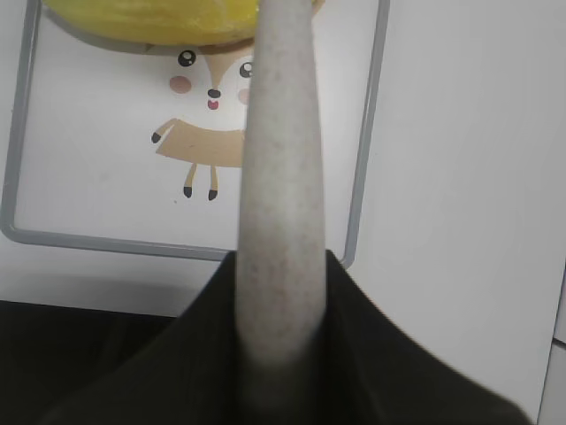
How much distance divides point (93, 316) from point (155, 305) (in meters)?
0.037

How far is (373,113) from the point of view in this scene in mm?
297

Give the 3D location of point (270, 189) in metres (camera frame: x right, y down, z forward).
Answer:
(-0.003, -0.001, 0.089)

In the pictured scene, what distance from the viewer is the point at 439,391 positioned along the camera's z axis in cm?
6.1

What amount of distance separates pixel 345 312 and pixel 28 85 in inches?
10.11

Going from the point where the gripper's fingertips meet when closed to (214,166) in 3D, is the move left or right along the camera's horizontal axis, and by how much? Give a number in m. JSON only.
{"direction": "left", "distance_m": 0.044}

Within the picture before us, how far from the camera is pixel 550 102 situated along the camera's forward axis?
322 mm

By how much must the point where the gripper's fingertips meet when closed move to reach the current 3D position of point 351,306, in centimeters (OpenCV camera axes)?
(1.5, -0.3, -3.3)

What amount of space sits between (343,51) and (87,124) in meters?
0.170

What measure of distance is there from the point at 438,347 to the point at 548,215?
0.129 meters

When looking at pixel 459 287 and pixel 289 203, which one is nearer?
pixel 289 203

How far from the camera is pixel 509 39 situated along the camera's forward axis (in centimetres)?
31.4

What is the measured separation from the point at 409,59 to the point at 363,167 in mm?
82

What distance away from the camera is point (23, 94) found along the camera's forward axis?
262 millimetres

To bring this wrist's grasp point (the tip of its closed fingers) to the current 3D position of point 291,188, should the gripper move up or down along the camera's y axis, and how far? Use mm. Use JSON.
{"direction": "up", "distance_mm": 27}

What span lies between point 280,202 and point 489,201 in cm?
27.5

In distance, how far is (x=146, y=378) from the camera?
0.066 metres

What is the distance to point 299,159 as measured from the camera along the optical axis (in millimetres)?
91

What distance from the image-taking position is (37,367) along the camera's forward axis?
267 millimetres

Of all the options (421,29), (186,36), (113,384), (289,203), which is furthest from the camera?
(421,29)

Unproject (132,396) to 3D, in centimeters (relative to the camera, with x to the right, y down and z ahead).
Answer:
(-2.1, 2.8, 6.1)

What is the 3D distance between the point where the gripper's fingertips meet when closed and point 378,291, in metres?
0.203

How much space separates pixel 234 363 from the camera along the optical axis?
0.091m

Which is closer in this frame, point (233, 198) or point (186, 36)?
point (186, 36)

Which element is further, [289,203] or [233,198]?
[233,198]

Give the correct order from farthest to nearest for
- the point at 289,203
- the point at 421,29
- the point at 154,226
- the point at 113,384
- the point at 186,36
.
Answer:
the point at 421,29 → the point at 154,226 → the point at 186,36 → the point at 289,203 → the point at 113,384

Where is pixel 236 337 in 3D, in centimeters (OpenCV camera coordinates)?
(-1.0, 3.0, 9.2)
